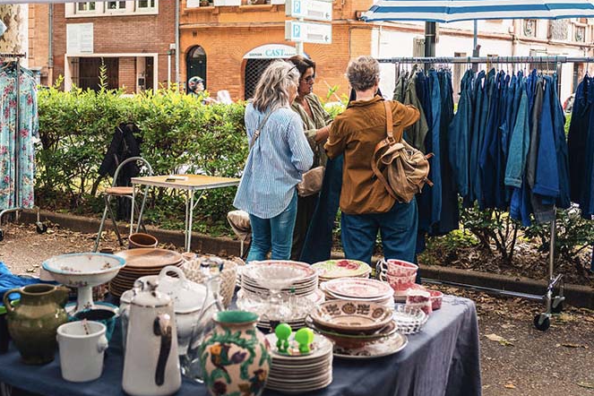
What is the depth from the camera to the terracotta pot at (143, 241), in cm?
303.1
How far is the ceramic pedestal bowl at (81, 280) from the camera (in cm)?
250.2
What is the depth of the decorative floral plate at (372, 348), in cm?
235.2
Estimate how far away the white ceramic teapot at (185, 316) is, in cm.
229.8
